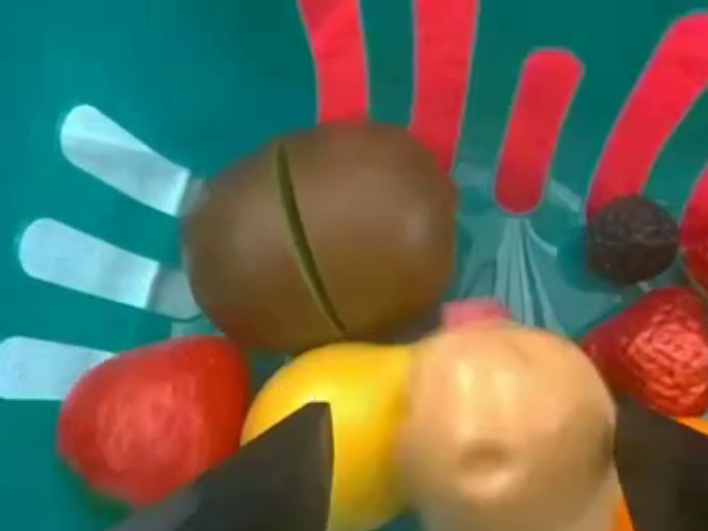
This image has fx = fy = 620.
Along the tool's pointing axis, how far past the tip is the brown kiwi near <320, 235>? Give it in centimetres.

approximately 3.2 centimetres

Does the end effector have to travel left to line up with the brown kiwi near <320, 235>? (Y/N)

Y

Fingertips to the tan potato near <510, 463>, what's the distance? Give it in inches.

approximately 0.4 inches

